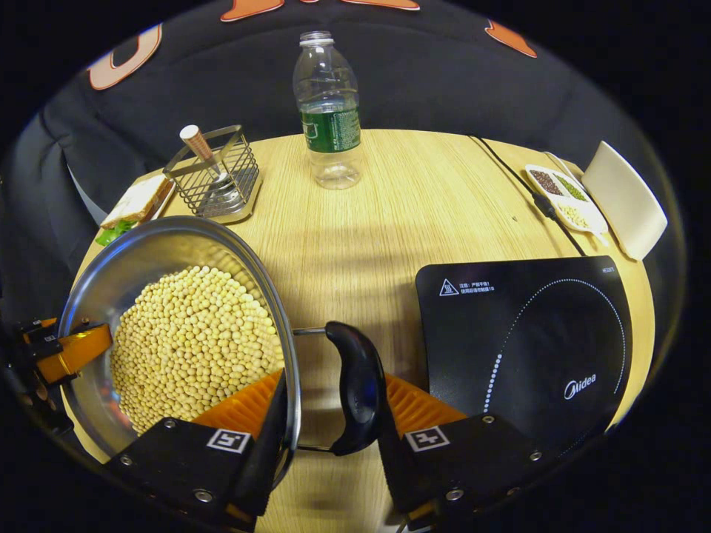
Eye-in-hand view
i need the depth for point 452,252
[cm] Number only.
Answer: 21.3
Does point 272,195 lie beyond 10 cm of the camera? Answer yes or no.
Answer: Yes.
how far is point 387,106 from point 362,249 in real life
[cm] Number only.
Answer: 39.7
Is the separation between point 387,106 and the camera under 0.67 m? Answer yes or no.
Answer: Yes.
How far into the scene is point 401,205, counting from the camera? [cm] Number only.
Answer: 24.9
